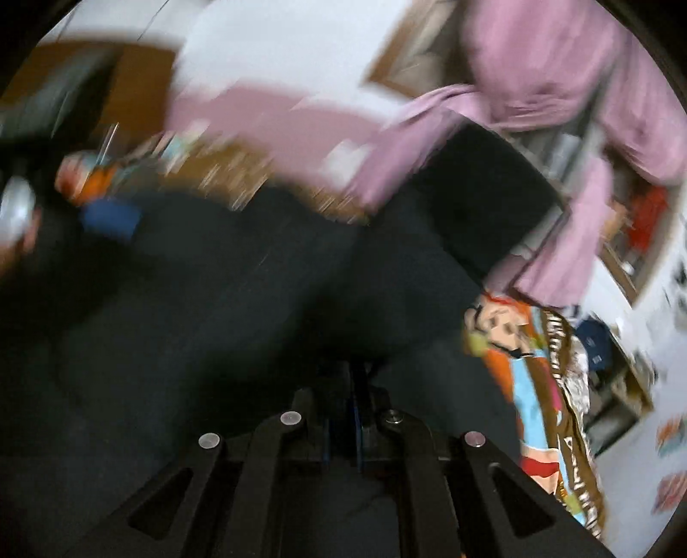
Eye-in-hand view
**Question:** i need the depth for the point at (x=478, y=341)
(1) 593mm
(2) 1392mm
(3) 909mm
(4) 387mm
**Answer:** (1)

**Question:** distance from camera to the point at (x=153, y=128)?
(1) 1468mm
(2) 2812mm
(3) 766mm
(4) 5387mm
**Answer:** (3)

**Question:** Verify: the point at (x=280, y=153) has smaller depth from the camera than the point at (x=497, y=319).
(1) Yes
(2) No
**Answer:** (2)

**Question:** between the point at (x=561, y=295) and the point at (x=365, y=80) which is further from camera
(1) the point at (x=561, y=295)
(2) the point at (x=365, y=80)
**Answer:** (1)

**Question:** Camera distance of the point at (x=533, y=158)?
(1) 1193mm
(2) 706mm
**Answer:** (2)

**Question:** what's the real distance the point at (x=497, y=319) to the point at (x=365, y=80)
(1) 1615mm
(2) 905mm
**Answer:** (2)

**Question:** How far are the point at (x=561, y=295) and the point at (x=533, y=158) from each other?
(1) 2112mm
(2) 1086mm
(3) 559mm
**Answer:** (3)

